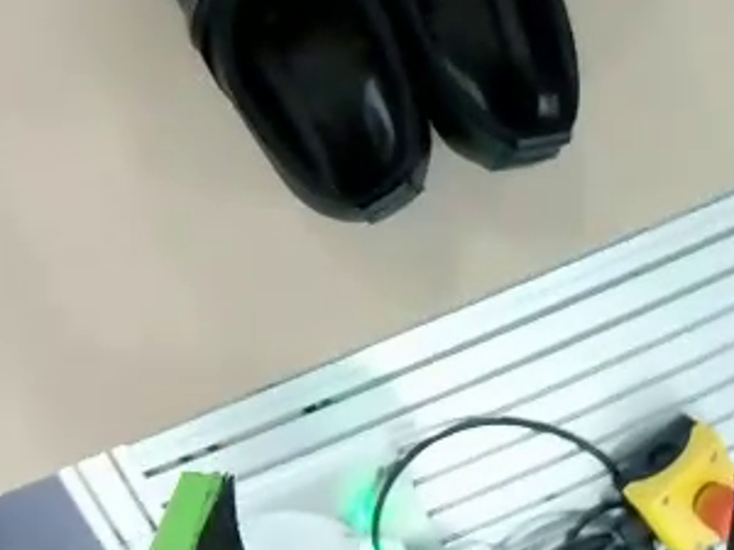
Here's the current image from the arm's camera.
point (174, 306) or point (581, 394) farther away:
point (581, 394)
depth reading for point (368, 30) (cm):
33
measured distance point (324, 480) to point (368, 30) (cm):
40
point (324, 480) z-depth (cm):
64
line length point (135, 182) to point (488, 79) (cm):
19
